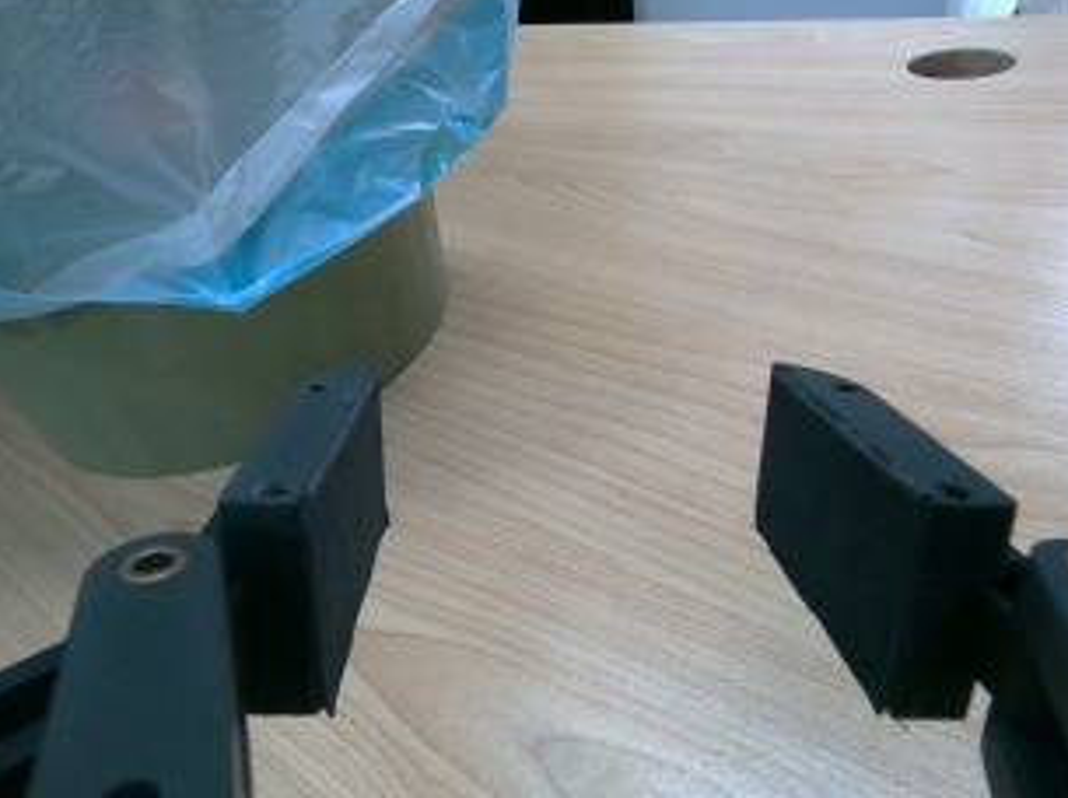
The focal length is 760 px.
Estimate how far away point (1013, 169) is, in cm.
29.5
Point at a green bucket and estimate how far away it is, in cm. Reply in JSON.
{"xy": [148, 386], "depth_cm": 22.0}
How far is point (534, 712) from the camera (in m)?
0.155
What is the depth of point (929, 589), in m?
0.070
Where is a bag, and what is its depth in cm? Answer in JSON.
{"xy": [71, 131], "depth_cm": 17.3}
